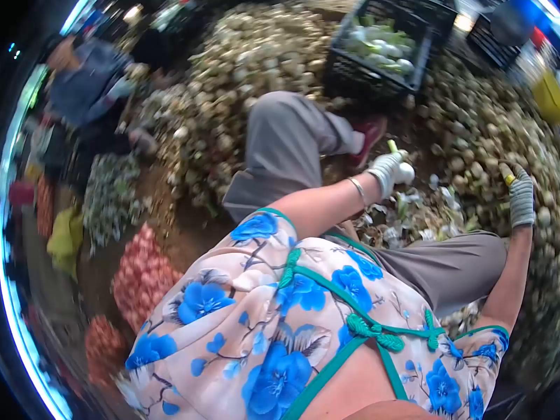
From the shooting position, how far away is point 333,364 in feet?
0.416

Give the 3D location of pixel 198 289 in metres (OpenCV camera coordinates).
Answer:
(-0.064, 0.061, 0.151)

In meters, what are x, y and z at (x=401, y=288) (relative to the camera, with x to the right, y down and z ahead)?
(0.151, 0.100, 0.226)

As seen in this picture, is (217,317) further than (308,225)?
No

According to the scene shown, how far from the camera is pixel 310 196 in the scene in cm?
32.1

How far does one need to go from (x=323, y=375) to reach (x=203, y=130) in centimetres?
68.9

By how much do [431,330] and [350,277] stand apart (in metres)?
0.138

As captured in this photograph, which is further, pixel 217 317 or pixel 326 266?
pixel 326 266

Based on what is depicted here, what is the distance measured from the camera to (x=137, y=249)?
0.721m

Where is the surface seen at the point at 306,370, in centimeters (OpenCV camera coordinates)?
(1.5, 11.1, 11.8)

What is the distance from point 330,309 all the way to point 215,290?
9.5 centimetres

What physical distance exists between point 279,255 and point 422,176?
72.6 cm

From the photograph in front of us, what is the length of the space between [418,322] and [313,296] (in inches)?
5.62

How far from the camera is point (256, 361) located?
0.111 metres

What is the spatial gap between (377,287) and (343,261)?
51 millimetres

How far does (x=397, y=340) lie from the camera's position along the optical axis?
15.1cm

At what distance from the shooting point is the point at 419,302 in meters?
0.217

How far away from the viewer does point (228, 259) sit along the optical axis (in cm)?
19.8

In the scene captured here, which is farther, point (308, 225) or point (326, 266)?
point (308, 225)

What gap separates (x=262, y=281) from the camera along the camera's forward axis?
0.184m

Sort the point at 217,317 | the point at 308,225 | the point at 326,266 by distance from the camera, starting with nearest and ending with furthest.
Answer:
1. the point at 217,317
2. the point at 326,266
3. the point at 308,225

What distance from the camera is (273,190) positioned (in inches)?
15.72

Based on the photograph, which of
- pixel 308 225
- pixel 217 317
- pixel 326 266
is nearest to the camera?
pixel 217 317
